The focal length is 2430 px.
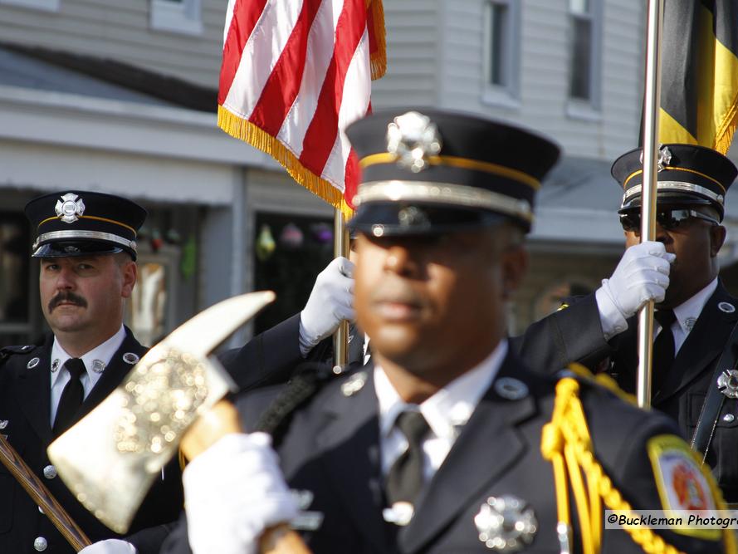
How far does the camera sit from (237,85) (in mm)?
9217

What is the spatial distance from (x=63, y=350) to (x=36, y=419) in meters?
0.38

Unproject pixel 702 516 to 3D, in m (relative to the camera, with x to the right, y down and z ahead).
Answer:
(0.59, 0.42, 4.31)

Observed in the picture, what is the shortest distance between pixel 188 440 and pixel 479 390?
547mm

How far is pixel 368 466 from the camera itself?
4430 mm

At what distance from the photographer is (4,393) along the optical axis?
8035mm

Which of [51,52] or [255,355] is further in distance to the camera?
[51,52]

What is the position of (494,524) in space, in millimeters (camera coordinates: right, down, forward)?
(219, 432, 4255)

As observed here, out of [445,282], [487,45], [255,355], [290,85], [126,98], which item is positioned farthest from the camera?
[487,45]

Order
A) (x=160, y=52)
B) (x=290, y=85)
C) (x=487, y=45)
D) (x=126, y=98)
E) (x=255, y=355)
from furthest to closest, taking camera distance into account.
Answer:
(x=487, y=45)
(x=160, y=52)
(x=126, y=98)
(x=290, y=85)
(x=255, y=355)

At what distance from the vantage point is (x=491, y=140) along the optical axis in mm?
4391

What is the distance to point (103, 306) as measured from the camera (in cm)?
804

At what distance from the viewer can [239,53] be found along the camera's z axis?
365 inches

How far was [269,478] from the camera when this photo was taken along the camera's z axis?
412 cm

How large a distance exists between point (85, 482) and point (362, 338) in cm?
434

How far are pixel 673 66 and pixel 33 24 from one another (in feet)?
39.4

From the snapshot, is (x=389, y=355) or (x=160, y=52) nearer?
(x=389, y=355)

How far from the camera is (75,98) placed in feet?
55.7

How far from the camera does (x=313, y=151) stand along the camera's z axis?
9.09 metres

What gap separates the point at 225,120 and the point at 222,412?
16.0 feet

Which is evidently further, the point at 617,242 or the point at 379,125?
the point at 617,242

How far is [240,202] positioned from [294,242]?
1768 millimetres

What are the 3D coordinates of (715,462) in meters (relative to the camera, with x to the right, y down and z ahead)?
(1.05, 0.56, 7.40)
